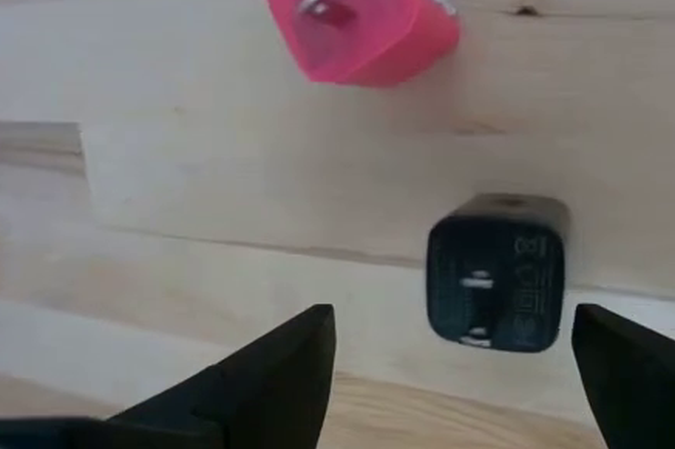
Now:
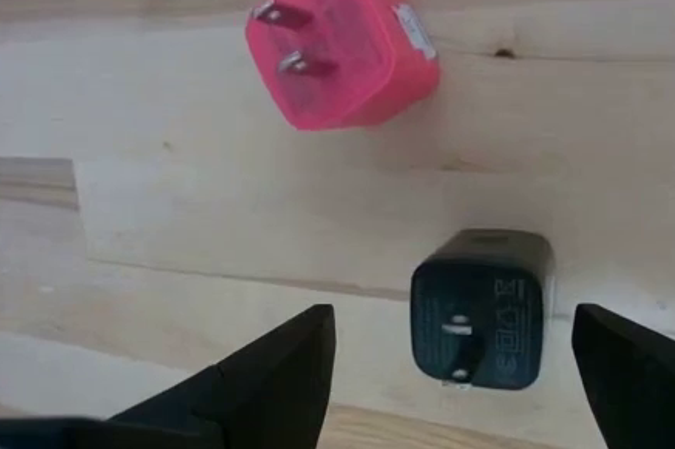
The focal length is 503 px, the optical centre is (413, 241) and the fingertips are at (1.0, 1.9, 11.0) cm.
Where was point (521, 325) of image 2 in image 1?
[541, 284]
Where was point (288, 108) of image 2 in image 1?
[303, 58]
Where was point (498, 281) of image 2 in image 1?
[518, 239]
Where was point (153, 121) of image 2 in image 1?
[161, 83]
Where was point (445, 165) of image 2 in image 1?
[463, 128]
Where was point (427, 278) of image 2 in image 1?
[444, 236]
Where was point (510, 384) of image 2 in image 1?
[528, 346]
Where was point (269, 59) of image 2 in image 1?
[286, 4]
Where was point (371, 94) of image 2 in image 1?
[391, 44]
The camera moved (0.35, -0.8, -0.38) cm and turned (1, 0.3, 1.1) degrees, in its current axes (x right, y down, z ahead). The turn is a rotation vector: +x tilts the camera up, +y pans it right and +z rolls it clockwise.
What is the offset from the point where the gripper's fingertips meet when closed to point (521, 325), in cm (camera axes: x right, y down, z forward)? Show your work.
In image 1: (541, 284)
Lens distortion: small
With the camera's turn undone = (541, 284) rotated by (-1, -0.3, -1.1) degrees = (539, 290)
Disparity in y = 290 - 325 = -35 px
Pixels from centre = 290 - 241 = 49 px
Depth = (focal length · move down - pixels from centre · move ahead) / disparity = (503 · (-0.8) - 49 · (-0.38)) / (-35) = (-402.4 - (-18.62)) / (-35) = -383.78 / (-35) = 11.0 cm
Right of the camera = (x - centre x) · depth / focal length = (521 - 413) · 11.0 / 503 = 2.4 cm
Down from the camera = (y - centre y) · depth / focal length = (325 - 241) · 11.0 / 503 = 1.8 cm
Offset = (right, down, depth) - fingertips = (2.4, 1.8, 11.0) - (1.0, 1.9, 11.0) = (1.4, -0.1, 0.0) cm
Between the fingers? yes
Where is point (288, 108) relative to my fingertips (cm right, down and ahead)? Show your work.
In image 1: (303, 58)
Lens distortion: small
With the camera's turn undone = (303, 58) rotated by (-1, -0.3, -1.1) degrees = (298, 70)
Disparity in y = 70 - 108 = -38 px
Pixels from centre = 70 - 241 = -171 px
Depth = (focal length · move down - pixels from centre · move ahead) / disparity = (503 · (-0.8) - (-171) · (-0.38)) / (-38) = (-402.4 - 64.98) / (-38) = -467.38 / (-38) = 12.3 cm
Right of the camera = (x - centre x) · depth / focal length = (288 - 413) · 12.3 / 503 = -3.1 cm
Down from the camera = (y - centre y) · depth / focal length = (108 - 241) · 12.3 / 503 = -3.3 cm
Offset = (right, down, depth) - fingertips = (-3.1, -3.3, 12.3) - (1.0, 1.9, 11.0) = (-4.1, -5.2, 1.3) cm
Between the fingers? no
